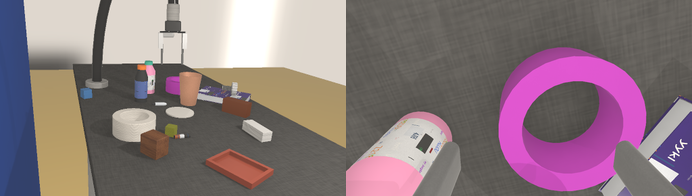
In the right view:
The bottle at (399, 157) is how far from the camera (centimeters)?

roughly 14.9 cm

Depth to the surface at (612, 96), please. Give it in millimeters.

roughly 175 mm

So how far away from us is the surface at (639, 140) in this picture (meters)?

roughly 0.180 m

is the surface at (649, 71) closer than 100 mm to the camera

no

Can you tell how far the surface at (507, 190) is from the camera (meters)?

roughly 0.248 m

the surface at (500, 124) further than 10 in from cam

no

